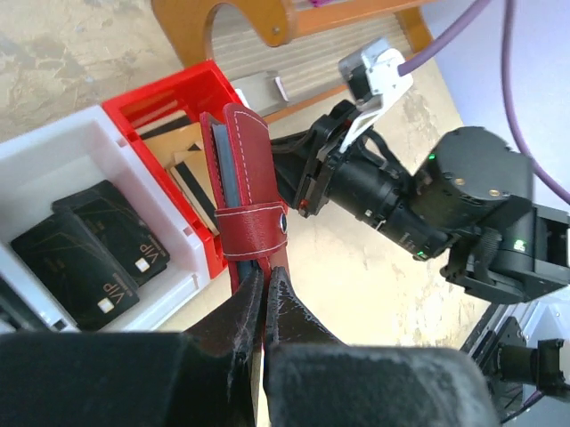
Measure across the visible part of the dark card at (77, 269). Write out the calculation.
Actual size ≈ 9.8 cm
Opposite edges: (39, 224), (117, 316)
Size in the image = √((117 - 39)² + (316 - 224)²) = 121 px
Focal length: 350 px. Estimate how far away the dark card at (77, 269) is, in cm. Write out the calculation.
Depth = focal length × actual size / size in the image = 350 × 9.8 / 121 = 28.3 cm
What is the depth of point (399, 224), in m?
0.285
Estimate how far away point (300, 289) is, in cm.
43.7
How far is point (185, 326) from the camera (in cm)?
35.4
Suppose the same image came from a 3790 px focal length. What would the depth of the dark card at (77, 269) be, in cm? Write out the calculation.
Depth = focal length × actual size / size in the image = 3790 × 9.8 / 121 = 307.0 cm
